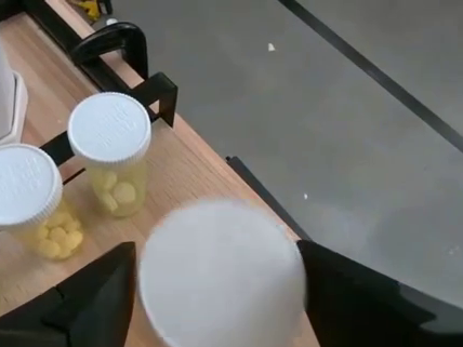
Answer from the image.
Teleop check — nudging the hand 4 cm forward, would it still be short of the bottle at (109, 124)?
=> no
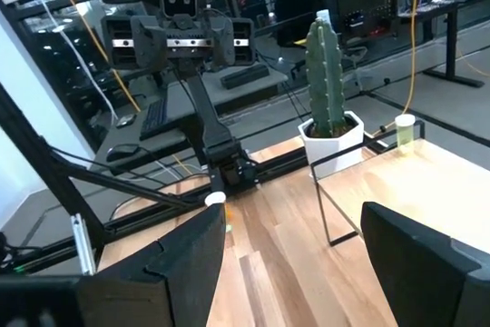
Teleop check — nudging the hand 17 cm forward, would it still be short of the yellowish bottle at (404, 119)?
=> yes
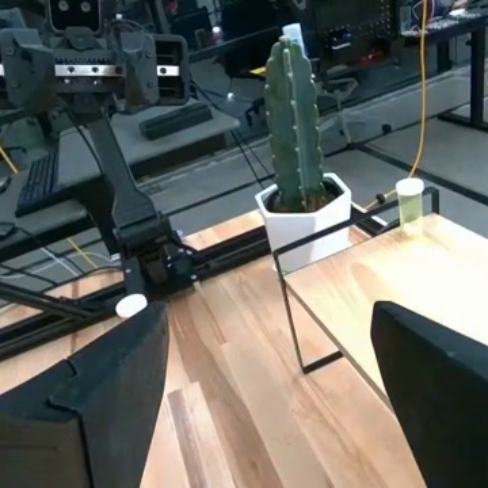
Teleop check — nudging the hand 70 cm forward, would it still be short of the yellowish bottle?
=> no
